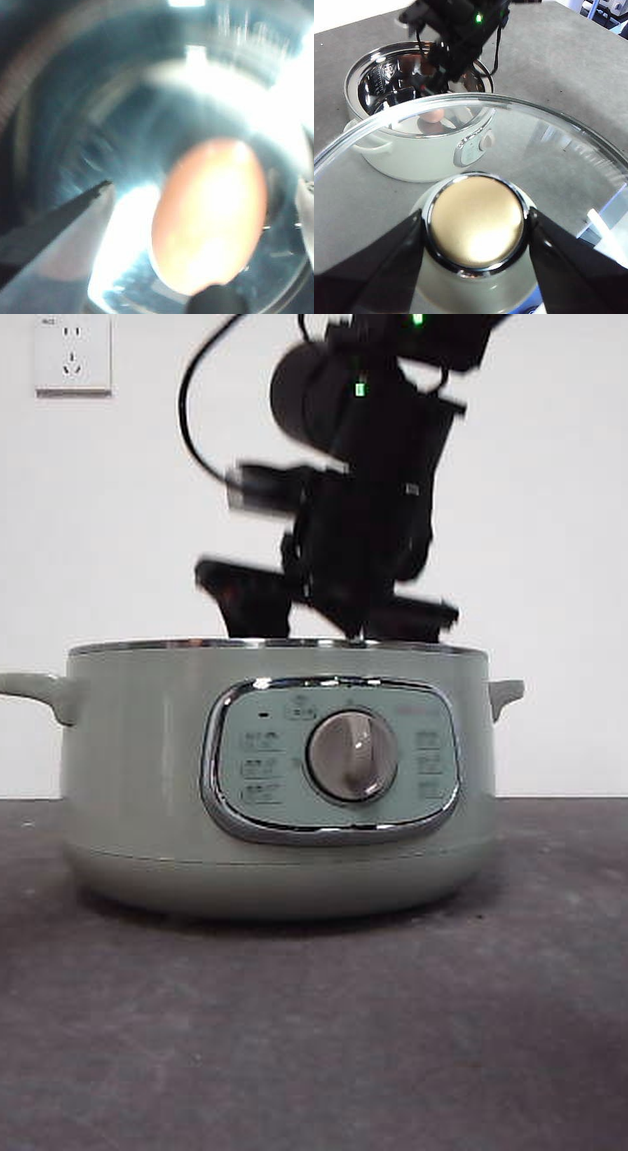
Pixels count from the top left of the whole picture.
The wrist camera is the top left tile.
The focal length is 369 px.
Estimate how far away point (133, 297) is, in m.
0.191
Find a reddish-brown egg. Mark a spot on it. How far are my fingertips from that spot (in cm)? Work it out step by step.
Where the fingertips would meet: pixel (211, 189), depth ≈ 13.4 cm
Reddish-brown egg: pixel (208, 214), depth ≈ 16.3 cm
Forward = object depth - fingertip depth = 16.3 - 13.4 = 2.9 cm
Right of the fingertips ≈ -0.2 cm
Down from the fingertips ≈ 1.6 cm
Distance = √(forward² + right² + down²) = √(2.9² + (-0.2)² + 1.6²) = 3.3 cm
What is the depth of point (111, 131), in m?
0.192
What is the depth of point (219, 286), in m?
0.092
